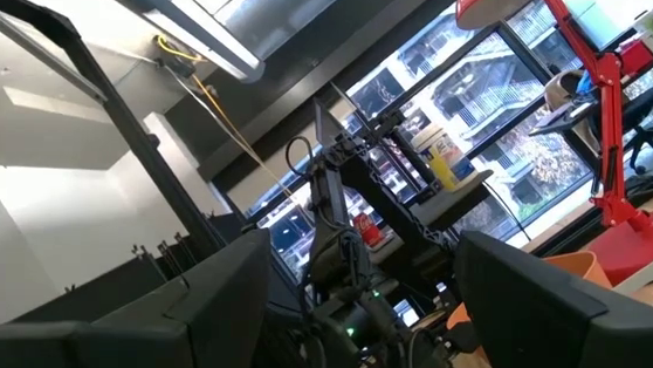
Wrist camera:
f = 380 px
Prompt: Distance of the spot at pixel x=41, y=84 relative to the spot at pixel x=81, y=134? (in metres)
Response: 0.6 m

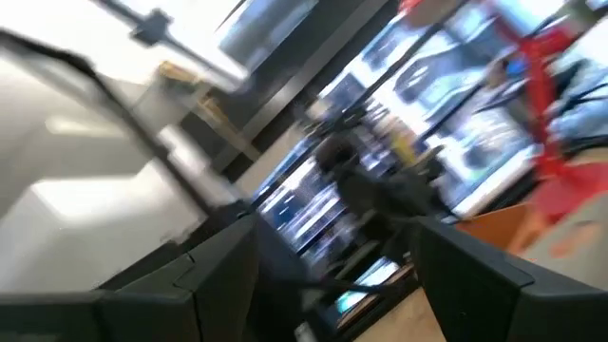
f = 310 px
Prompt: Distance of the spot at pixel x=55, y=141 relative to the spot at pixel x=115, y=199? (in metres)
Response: 0.8 m

